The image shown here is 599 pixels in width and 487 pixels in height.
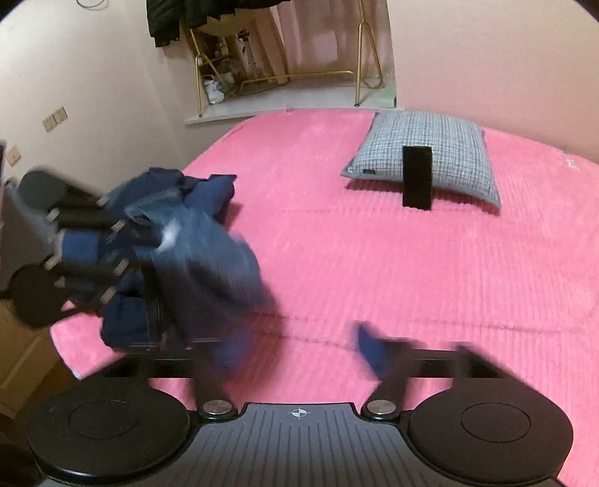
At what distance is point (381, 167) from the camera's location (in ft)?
2.266

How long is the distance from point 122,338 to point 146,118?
172.8 cm

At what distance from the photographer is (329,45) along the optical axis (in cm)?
159.5

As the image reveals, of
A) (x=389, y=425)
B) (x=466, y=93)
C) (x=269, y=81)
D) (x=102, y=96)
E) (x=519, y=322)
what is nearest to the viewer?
(x=389, y=425)

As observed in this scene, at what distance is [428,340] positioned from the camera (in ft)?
1.406

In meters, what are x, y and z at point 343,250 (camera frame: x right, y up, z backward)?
(0.106, 0.005, -0.607)

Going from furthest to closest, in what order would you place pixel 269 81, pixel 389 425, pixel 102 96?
pixel 269 81 > pixel 102 96 > pixel 389 425

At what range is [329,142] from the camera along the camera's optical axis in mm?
986

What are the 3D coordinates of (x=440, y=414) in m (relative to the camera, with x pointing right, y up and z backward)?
(0.033, -0.037, -0.048)

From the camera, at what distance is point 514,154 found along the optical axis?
760 mm

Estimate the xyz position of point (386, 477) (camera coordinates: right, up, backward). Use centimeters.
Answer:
(1.6, -4.1, -3.5)

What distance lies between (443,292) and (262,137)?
0.985 m

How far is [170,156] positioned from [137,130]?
0.380 meters

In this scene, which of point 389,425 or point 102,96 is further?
point 102,96

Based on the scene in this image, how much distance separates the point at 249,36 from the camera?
1616 millimetres

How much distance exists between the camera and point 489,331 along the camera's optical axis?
0.404 meters

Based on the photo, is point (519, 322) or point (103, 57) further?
point (103, 57)

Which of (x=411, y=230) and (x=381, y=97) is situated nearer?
(x=411, y=230)

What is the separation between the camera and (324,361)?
443 millimetres

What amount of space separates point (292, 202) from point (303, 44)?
5.593 feet

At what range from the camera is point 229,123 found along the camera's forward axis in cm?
164.2

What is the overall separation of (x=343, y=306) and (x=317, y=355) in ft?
0.361

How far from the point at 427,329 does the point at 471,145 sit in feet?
1.746
